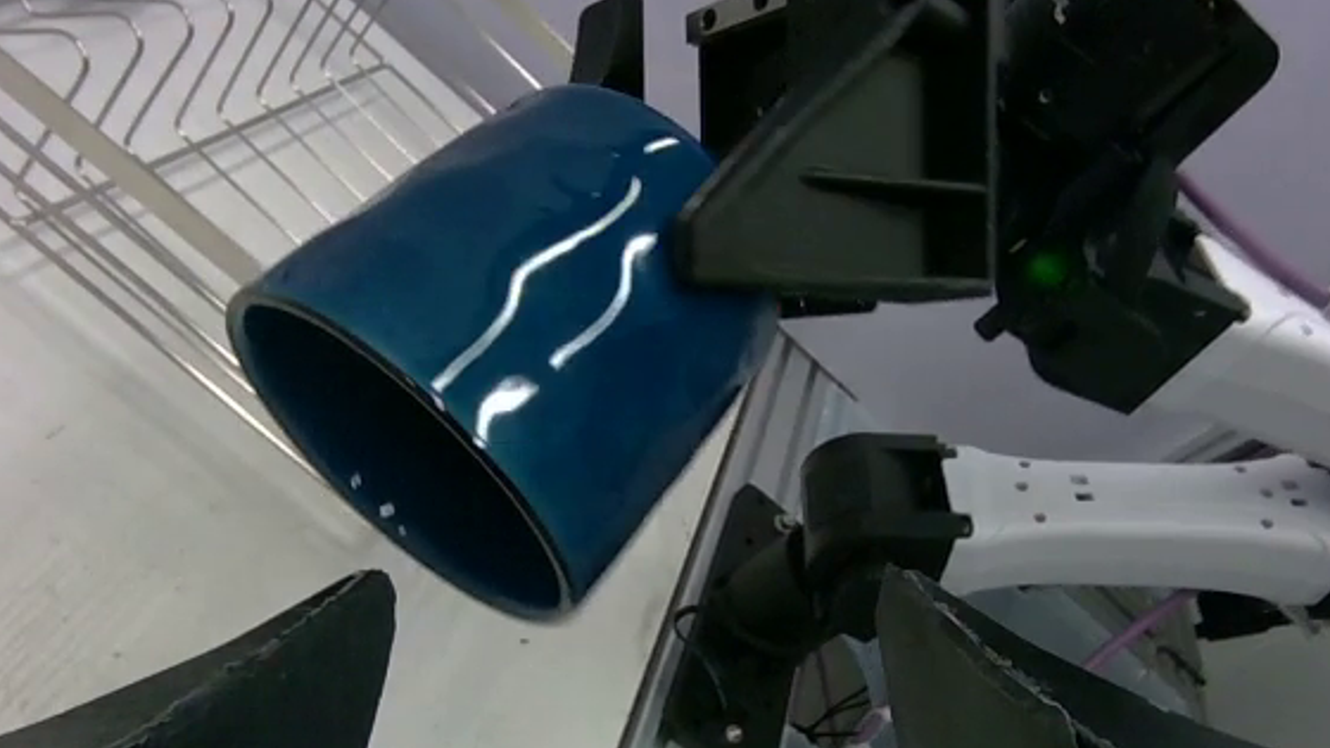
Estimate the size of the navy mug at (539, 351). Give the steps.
Real size ≈ 8.0 cm
Edges: (406, 173), (654, 504)
Size in the image = √((654 − 406)² + (504 − 173)²) = 414 px
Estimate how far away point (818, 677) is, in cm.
56.6
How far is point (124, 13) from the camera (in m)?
0.485
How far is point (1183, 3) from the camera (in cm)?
24.9
